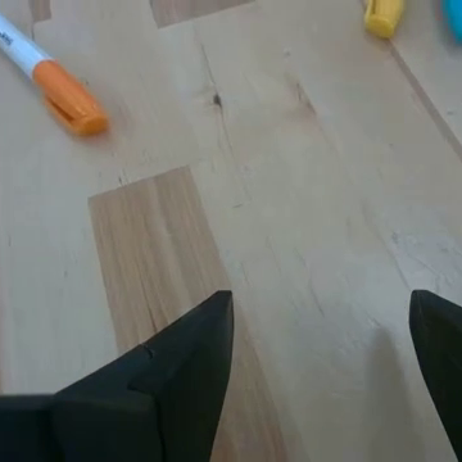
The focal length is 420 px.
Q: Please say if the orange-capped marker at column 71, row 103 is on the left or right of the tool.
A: left
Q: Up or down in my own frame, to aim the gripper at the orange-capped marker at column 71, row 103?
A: up
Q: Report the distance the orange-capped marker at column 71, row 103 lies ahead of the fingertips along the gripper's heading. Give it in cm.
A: 6.6
